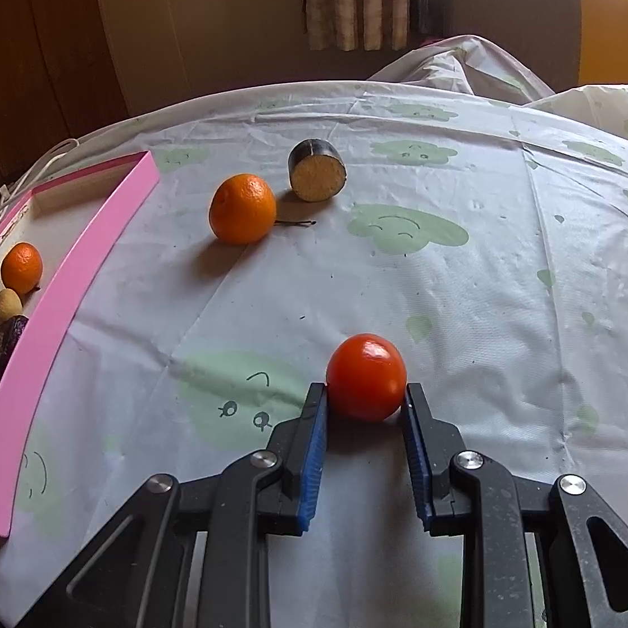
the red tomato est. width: 1 inch.
